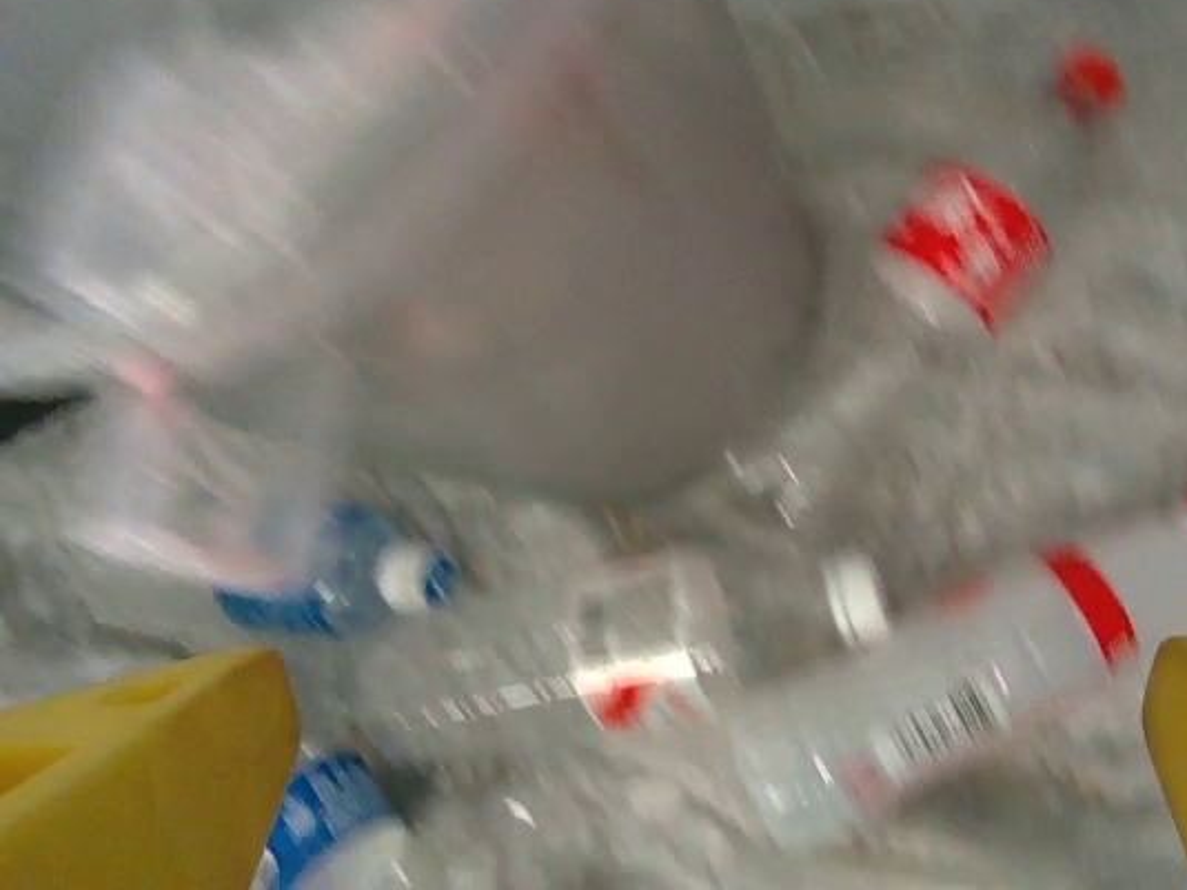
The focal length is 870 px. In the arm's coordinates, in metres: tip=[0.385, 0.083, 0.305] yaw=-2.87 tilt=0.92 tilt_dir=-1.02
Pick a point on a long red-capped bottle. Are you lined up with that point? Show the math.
Long red-capped bottle: pixel (999, 660)
Going straight down, the gripper lands at: (958, 730)
Error right in the picture ~ 0.017 m
Error up in the picture ~ 0.022 m
Picture right, in the arm's axes = (cos(yaw), sin(yaw)) = (cos(-2.87), sin(-2.87)) = (-0.963, -0.268)
Picture up, in the arm's axes = (-sin(yaw), cos(yaw)) = (0.268, -0.963)
Move = error right * picture right + error up * picture up = 0.017 * (-0.963, -0.268) + 0.022 * (0.268, -0.963) = (-0.010, -0.026) m
New position = tip + move = (0.385, 0.083) + (-0.010, -0.026) = (0.375, 0.057) m
Length of the move = sqrt((-0.010)**2 + (-0.026)**2) = 0.028 m
Lined up (within 0.02 m)? 0.028 >= 0.02, so no
